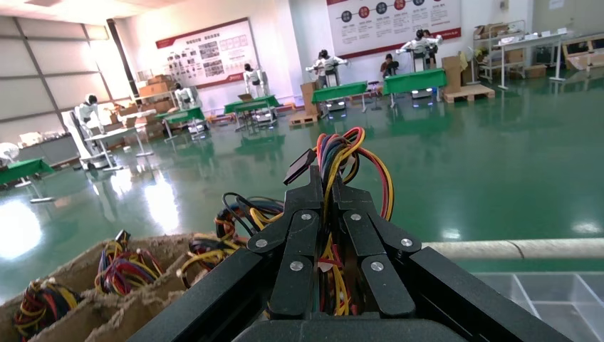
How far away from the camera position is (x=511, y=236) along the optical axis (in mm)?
1888

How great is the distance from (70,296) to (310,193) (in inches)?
15.39

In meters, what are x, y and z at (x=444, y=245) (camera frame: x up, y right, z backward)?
(-0.110, 0.214, -0.475)

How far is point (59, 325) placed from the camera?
35.2 cm

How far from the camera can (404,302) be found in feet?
0.254

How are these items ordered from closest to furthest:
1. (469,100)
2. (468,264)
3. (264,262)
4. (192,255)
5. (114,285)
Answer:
1. (264,262)
2. (192,255)
3. (114,285)
4. (468,264)
5. (469,100)

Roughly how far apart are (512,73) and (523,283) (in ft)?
25.682

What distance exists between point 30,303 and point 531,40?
8030 mm

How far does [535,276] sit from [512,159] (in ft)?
10.017

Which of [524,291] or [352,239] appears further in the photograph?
[524,291]

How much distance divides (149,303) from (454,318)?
37.1 centimetres

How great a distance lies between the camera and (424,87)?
6.180 m

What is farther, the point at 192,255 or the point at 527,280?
the point at 527,280

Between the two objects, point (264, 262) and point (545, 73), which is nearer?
point (264, 262)

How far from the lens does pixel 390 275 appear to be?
86 millimetres

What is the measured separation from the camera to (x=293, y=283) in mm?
84

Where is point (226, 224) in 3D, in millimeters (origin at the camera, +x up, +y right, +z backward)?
(-61, -93, -371)

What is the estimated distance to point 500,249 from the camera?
44.8 cm

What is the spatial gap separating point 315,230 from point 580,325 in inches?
18.54

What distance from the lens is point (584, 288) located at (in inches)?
15.82

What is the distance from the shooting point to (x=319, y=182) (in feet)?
0.481

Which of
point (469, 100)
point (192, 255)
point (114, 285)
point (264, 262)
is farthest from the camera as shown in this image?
point (469, 100)

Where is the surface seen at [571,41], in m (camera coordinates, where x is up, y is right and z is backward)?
(2.593, 5.239, -6.043)
